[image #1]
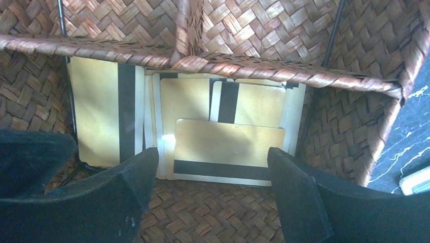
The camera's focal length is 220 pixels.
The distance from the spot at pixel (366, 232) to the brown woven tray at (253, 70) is 0.064 metres.
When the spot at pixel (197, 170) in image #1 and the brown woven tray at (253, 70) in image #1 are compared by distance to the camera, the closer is the brown woven tray at (253, 70) in image #1.
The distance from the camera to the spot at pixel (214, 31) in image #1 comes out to 0.151 metres.
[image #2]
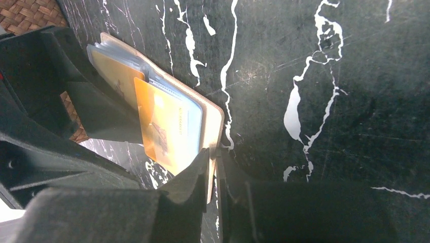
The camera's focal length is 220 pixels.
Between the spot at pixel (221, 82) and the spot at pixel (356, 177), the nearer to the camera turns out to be the spot at pixel (356, 177).
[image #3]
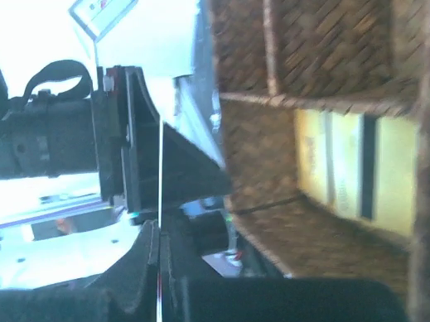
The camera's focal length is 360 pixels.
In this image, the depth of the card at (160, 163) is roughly 0.255 metres.
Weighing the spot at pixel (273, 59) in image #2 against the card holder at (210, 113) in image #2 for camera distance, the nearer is the spot at pixel (273, 59) in image #2.
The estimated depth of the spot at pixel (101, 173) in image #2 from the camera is 0.149 metres.
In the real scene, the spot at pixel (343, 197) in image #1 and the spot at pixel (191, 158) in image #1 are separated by 0.133 metres, point to point.
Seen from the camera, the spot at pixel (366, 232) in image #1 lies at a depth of 0.057 metres.
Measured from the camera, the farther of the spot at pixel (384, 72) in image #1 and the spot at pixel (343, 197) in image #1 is the spot at pixel (384, 72) in image #1.
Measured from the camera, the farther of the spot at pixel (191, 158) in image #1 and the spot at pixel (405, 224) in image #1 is the spot at pixel (191, 158) in image #1.
